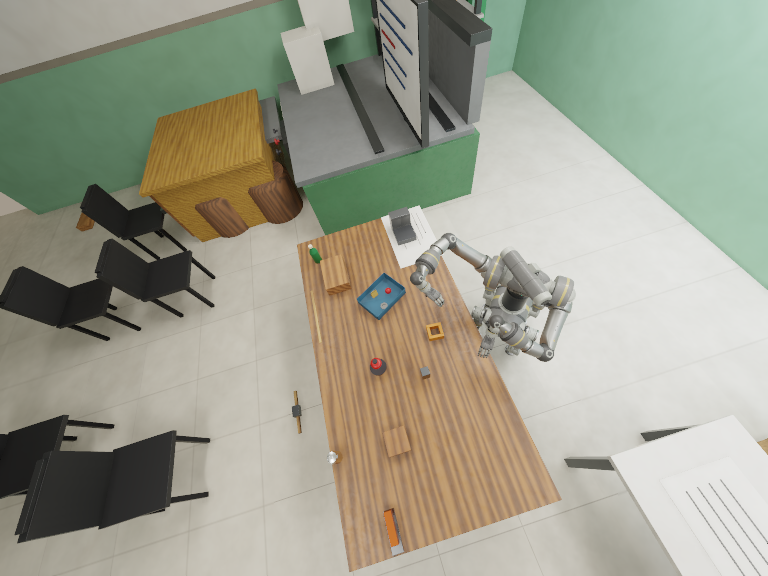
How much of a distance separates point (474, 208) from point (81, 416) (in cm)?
462.2

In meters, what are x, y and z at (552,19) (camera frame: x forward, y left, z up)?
(3.780, -2.182, 3.477)

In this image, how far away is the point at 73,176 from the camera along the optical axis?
4347 mm

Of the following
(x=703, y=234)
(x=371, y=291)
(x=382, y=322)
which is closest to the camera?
(x=382, y=322)

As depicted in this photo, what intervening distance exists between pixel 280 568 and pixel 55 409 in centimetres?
280.2

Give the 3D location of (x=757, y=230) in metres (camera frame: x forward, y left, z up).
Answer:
(2.476, -3.169, 0.488)

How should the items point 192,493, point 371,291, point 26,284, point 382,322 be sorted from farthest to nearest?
point 26,284, point 192,493, point 371,291, point 382,322

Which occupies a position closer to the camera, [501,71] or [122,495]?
[122,495]

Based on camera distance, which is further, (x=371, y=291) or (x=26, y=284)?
(x=26, y=284)

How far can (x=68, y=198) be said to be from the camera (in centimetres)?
458.0

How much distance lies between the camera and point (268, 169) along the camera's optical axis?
3.251 metres

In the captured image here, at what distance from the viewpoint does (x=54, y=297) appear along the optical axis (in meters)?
2.878

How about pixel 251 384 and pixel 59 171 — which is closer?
pixel 251 384

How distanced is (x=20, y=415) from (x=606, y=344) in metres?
5.642

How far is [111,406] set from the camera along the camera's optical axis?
285.2 centimetres

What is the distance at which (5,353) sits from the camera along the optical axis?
3362mm

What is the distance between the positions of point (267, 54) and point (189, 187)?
2136mm

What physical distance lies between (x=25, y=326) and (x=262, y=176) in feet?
11.252

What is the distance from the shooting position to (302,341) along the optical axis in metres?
2.912

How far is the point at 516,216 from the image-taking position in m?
3.315

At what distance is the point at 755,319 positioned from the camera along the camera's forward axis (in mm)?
2433

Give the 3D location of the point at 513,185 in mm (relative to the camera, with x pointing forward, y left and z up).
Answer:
(3556, -1578, 1249)

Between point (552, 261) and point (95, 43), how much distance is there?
558.7 cm
